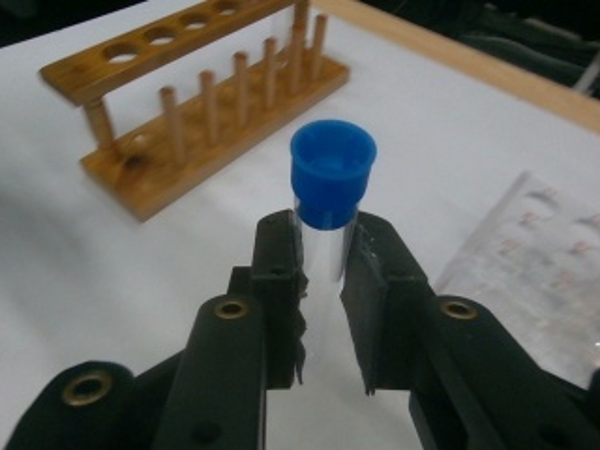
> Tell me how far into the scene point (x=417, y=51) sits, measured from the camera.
47.7 cm.
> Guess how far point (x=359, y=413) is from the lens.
20.2 cm.
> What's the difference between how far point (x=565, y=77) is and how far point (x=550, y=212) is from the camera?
142.9 cm.
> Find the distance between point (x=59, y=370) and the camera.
20.1 cm.
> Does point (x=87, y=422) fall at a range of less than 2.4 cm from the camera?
No.
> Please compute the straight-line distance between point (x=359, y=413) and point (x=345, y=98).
26.9 cm.
